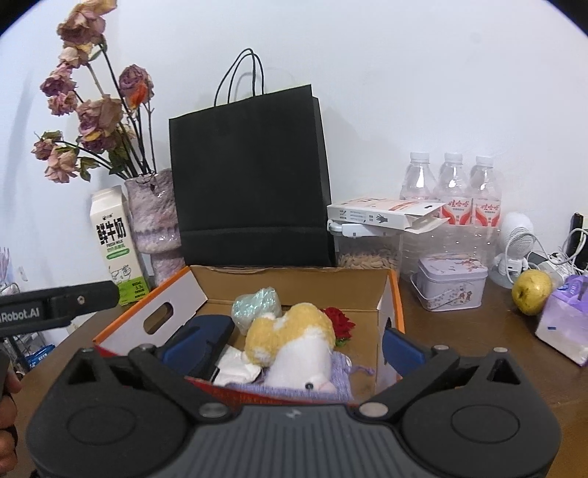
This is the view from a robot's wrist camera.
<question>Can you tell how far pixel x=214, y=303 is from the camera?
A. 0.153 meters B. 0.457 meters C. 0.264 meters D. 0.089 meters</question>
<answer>B</answer>
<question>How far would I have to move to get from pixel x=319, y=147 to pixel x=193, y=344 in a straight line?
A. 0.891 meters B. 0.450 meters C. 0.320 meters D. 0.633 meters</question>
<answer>C</answer>
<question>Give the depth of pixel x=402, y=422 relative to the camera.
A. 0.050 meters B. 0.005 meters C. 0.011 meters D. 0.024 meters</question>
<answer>A</answer>
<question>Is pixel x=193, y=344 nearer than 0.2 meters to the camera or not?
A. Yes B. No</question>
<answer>A</answer>
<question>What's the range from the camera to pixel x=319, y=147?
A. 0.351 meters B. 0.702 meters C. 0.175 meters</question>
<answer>A</answer>
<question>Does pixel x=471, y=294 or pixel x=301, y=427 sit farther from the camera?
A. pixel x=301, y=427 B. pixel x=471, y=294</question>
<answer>B</answer>
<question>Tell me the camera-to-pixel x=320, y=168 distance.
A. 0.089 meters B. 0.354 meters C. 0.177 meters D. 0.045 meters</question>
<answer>B</answer>
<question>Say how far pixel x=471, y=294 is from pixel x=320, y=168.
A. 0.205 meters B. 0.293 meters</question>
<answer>B</answer>
